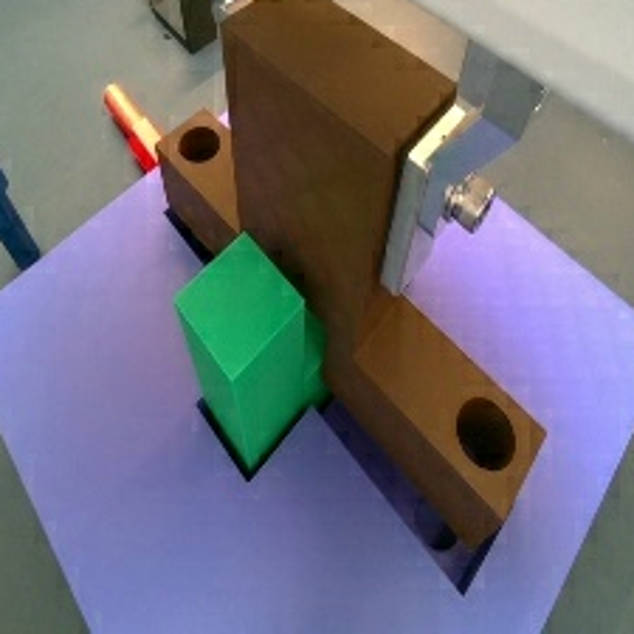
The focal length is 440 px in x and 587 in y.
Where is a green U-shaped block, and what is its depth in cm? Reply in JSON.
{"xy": [246, 328], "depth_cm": 13.3}
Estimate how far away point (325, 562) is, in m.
0.158
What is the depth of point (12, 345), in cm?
19.4
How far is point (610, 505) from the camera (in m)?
0.217
